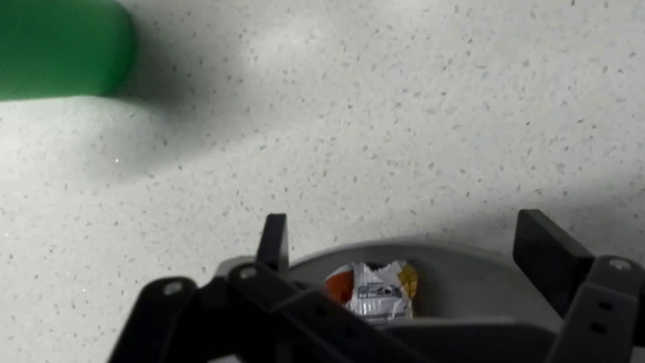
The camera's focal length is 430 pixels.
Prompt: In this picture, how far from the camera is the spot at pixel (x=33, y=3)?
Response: Approximately 0.160 m.

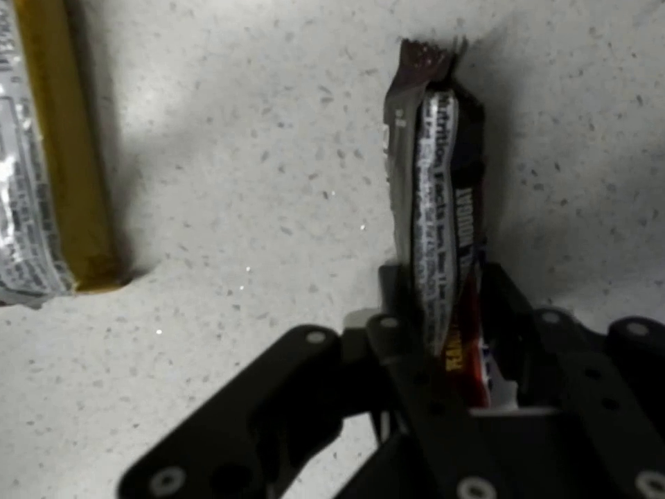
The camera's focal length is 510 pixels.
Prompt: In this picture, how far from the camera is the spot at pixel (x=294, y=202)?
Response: Approximately 0.164 m.

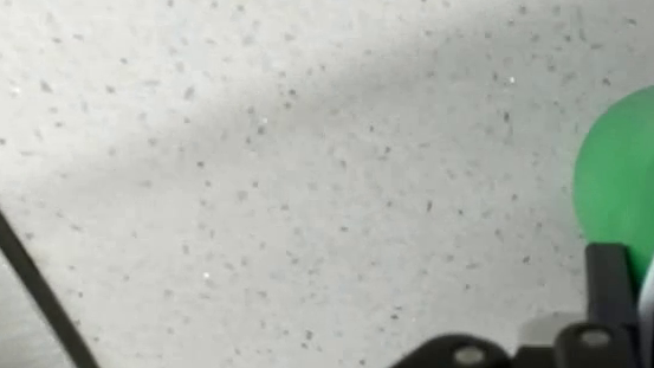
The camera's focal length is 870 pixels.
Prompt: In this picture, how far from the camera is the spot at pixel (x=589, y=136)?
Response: Approximately 0.272 m.

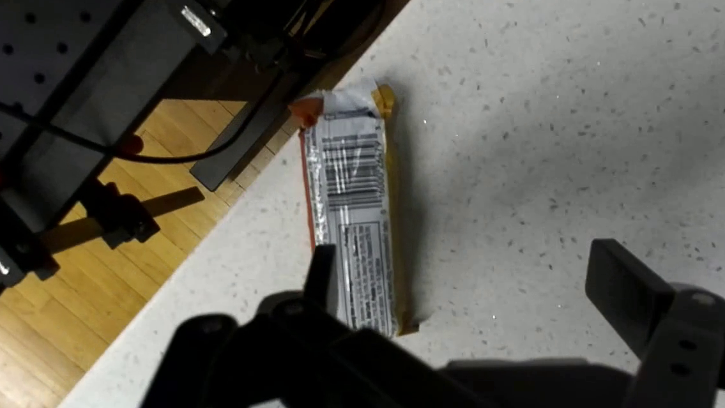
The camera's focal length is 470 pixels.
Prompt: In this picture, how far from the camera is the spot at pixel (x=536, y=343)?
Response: Approximately 0.232 m.

